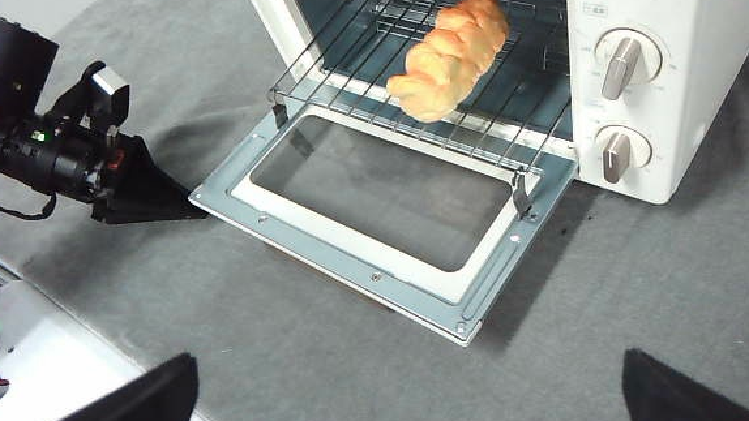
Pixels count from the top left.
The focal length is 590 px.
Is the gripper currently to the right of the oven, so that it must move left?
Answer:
Nope.
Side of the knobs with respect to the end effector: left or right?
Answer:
Right.
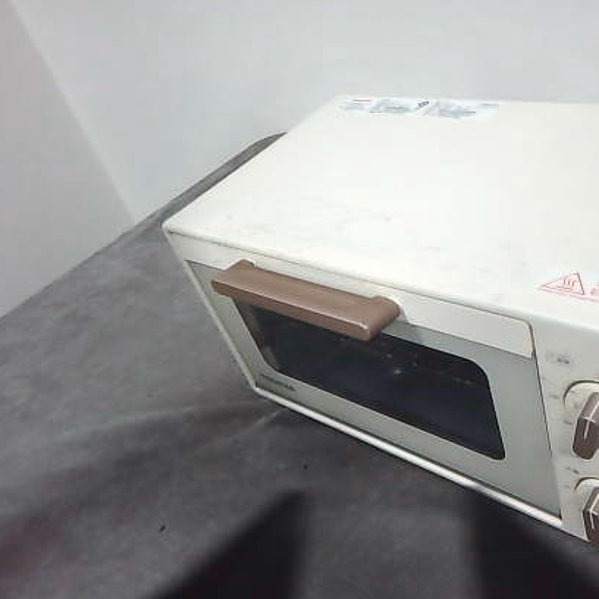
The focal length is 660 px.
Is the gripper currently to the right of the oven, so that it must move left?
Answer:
Nope.
